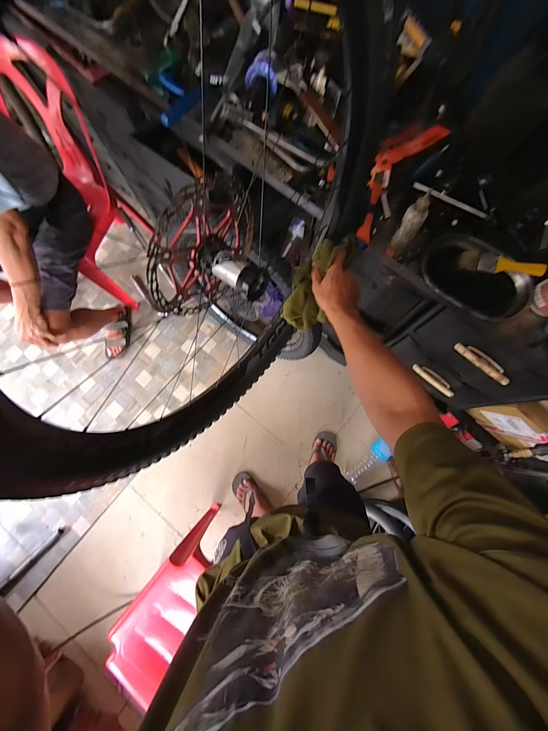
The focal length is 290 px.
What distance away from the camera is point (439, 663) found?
0.544ft

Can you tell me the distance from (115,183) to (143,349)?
0.957 m

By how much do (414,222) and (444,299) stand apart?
0.161 m

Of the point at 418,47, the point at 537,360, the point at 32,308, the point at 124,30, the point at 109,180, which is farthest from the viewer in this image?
the point at 109,180

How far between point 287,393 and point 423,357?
68.6cm

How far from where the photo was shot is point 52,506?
138.1 cm

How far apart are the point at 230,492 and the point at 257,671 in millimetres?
1173

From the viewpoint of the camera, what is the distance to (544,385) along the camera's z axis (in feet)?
2.034

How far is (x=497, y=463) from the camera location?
3.249ft

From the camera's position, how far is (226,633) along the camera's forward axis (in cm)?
28.4

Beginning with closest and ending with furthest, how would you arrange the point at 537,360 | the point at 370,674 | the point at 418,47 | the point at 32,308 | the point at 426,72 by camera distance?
1. the point at 370,674
2. the point at 418,47
3. the point at 537,360
4. the point at 426,72
5. the point at 32,308

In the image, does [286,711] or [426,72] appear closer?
[286,711]

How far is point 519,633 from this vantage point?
0.533 feet

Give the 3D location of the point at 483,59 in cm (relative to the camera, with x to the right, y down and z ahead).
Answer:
(40.9, -59.6, 57.2)

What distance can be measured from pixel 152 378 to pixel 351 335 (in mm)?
1229

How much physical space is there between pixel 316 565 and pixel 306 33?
99.8 cm

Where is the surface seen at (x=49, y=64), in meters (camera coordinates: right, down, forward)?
(-0.656, -0.881, 0.857)

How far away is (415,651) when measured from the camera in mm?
177

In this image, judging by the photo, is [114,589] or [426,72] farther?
[114,589]

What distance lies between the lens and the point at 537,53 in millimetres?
505

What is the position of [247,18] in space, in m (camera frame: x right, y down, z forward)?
(-0.059, -0.787, 0.666)

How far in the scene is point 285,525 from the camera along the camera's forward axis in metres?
0.508

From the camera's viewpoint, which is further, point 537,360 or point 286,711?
point 537,360
